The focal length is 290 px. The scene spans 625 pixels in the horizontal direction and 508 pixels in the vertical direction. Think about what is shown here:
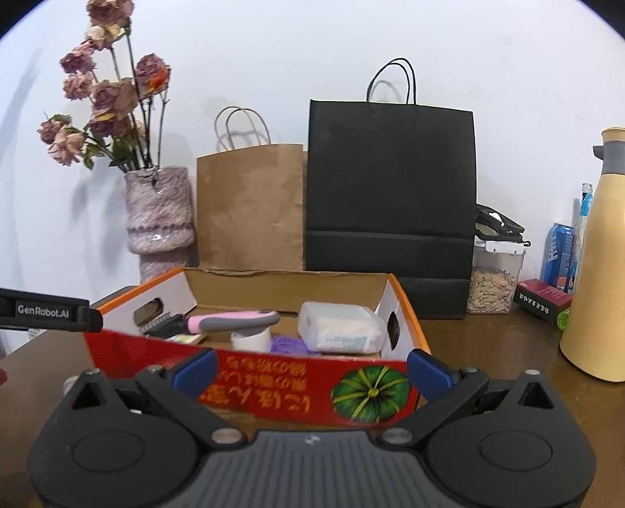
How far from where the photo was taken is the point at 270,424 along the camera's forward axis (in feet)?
0.724

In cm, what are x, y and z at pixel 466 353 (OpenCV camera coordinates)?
(19.3, 9.0, 32.2)

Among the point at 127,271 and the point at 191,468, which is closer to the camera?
the point at 191,468

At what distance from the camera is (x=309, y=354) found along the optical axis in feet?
0.992

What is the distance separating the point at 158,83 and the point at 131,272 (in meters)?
0.479

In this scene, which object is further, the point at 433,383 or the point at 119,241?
the point at 119,241

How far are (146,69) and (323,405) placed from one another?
48.5 cm

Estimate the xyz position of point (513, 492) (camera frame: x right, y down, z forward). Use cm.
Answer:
(3.6, 3.8, 3.2)

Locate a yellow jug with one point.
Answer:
(598, 265)

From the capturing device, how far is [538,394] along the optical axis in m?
0.066

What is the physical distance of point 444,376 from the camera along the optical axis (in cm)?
9.2

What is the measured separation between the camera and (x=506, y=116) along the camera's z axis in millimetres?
419

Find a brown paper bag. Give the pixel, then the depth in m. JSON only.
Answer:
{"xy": [250, 207], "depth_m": 0.465}

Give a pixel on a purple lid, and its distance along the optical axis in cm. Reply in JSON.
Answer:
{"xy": [289, 346], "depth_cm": 31.2}

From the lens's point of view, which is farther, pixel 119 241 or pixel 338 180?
pixel 119 241

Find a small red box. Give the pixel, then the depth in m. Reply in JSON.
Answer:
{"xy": [543, 299], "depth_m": 0.396}

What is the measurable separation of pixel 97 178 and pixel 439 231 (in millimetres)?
770

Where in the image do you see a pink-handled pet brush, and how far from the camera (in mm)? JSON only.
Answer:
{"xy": [231, 321], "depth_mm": 321}

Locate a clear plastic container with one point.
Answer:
(340, 327)

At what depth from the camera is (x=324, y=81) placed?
0.448m

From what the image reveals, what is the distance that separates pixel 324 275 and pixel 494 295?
0.955 feet

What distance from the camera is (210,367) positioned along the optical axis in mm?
116

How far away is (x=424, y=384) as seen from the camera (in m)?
0.107
